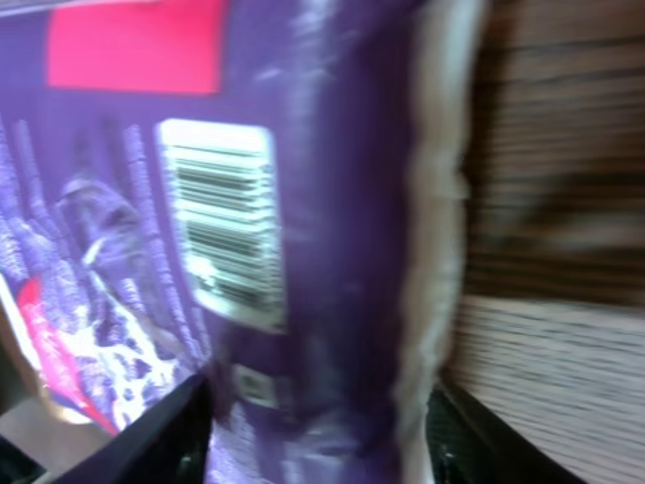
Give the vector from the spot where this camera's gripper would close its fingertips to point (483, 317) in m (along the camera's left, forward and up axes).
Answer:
(-0.043, 0.018, 0.015)

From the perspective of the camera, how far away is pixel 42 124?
7.7 cm

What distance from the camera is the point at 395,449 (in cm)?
8.4

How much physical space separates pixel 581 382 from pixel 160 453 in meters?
0.096

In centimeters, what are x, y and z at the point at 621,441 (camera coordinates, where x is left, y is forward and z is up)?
(-7.2, 10.6, -4.8)

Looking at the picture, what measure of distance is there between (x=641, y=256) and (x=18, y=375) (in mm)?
467

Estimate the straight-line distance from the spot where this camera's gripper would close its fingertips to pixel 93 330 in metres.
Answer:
0.054

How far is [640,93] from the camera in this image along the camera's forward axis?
0.255 feet

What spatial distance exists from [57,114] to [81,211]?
1.8 cm

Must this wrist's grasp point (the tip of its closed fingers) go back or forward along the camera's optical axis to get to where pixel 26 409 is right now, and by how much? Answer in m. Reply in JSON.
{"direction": "forward", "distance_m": 0.318}

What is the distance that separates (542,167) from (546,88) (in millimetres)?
16

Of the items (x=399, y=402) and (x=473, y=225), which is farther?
(x=473, y=225)

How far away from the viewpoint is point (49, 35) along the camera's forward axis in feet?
0.227

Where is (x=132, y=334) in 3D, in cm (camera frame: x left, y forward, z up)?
(4.0, 9.2, -2.0)

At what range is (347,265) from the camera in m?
0.063

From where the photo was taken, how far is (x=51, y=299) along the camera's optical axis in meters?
0.105

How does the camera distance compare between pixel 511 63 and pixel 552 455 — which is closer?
pixel 511 63

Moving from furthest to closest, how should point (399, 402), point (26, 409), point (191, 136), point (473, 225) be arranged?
point (26, 409), point (473, 225), point (399, 402), point (191, 136)

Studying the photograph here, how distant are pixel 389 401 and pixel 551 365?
0.053 m

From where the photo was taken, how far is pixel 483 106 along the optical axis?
0.092 m

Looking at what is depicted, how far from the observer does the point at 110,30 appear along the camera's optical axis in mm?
63

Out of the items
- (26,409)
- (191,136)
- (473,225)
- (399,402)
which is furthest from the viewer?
(26,409)

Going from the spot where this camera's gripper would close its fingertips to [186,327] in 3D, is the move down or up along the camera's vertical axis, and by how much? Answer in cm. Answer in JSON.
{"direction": "up", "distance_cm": 1.9}

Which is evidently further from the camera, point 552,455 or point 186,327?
point 552,455

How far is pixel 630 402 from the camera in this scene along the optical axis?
10.1cm

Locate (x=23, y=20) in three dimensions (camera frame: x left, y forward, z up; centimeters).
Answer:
(5.1, 7.3, 3.8)

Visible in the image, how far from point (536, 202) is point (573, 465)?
74 mm
